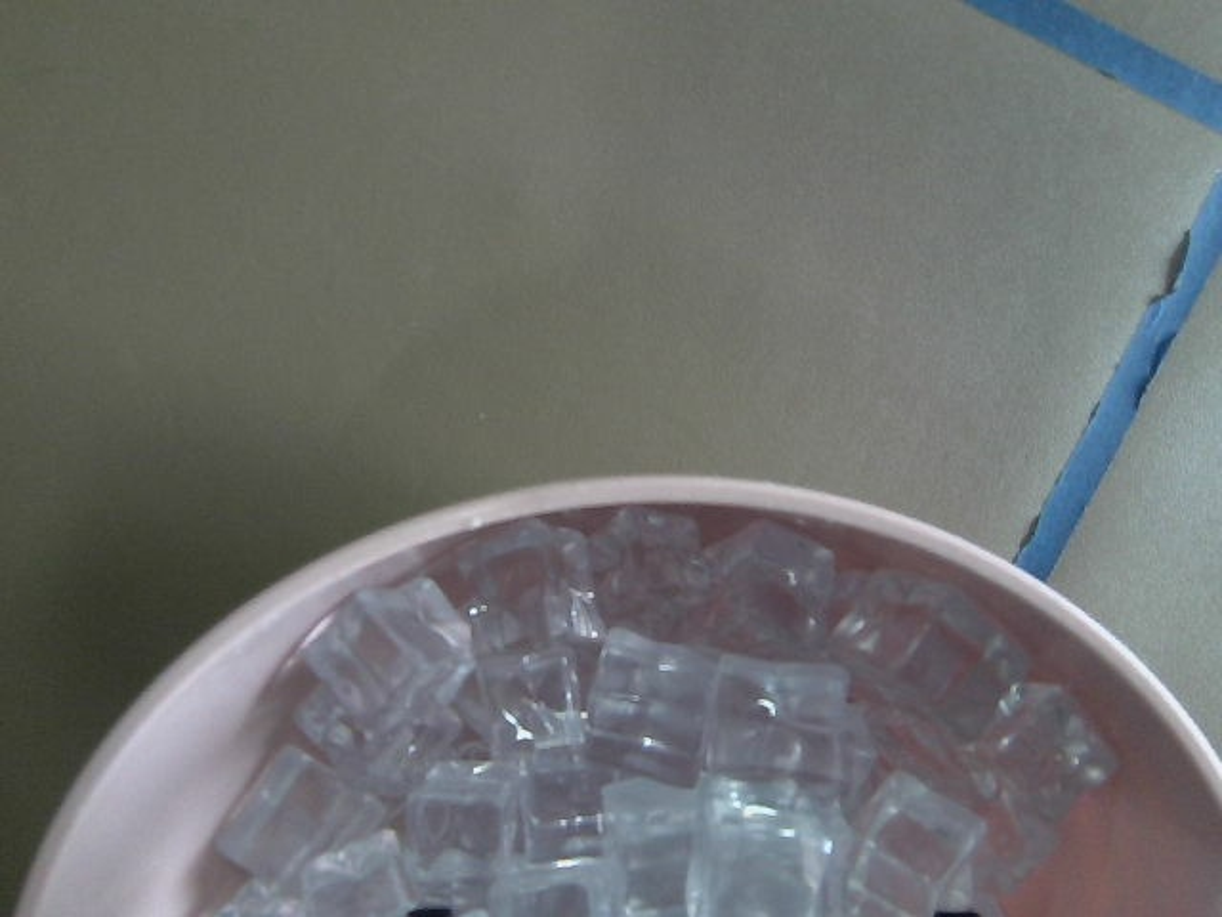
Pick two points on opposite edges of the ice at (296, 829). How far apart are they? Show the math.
Actual size ≈ 2.5 cm
Edge pixels: (261, 878), (337, 776)
Size in the image = √((337 - 261)² + (878 - 776)²) = 127 px
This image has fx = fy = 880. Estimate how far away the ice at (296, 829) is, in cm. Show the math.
Depth = focal length × actual size / size in the image = 880 × 2.5 / 127 = 17.3 cm
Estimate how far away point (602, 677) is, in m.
0.18
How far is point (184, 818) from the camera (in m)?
0.17
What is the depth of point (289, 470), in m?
0.22
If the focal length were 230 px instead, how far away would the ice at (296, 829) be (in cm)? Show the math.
Depth = focal length × actual size / size in the image = 230 × 2.5 / 127 = 4.5 cm
